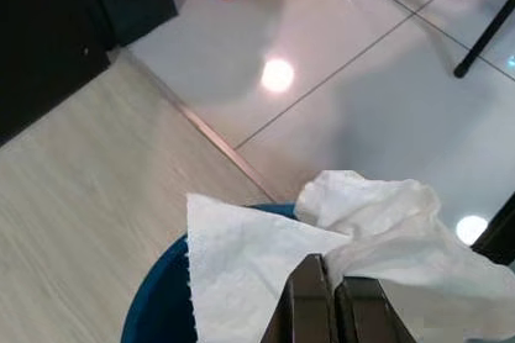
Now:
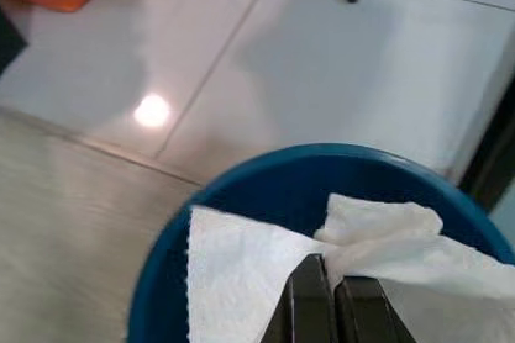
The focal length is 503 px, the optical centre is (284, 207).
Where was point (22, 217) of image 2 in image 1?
[118, 155]
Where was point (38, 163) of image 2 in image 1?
[147, 116]
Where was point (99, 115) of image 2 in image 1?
[207, 95]
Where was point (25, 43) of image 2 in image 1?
[176, 13]
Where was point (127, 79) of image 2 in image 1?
[241, 74]
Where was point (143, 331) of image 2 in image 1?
[144, 300]
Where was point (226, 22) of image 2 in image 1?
[342, 54]
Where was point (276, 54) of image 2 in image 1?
[370, 99]
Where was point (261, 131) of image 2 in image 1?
[328, 161]
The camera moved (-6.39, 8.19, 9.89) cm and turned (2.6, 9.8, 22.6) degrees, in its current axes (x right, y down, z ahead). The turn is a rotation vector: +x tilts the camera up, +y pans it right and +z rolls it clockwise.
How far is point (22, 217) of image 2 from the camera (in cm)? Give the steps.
Same point in image 1: (118, 155)
Lens distortion: small
Without the rotation = (118, 155) rotated by (-2.6, -9.8, -22.6) degrees = (15, 265)
Shift in y = 265 − 217 = 48 px
Pixels from centre = 265 − 207 = 58 px
Depth = (focal length × move down − pixels from centre × move ahead) / shift = (503 × 8.19 − 58 × 9.89) / 48 = (4119.57 − 573.62) / 48 = 3545.95 / 48 = 73.9 cm
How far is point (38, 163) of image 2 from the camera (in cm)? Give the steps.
Same point in image 1: (147, 116)
Lens distortion: small
Without the rotation = (147, 116) rotated by (-2.6, -9.8, -22.6) degrees = (30, 214)
Shift in y = 214 − 163 = 51 px
Pixels from centre = 214 − 207 = 7 px
Depth = (focal length × move down − pixels from centre × move ahead) / shift = (503 × 8.19 − 7 × 9.89) / 51 = (4119.57 − 69.23) / 51 = 4050.34 / 51 = 79.4 cm
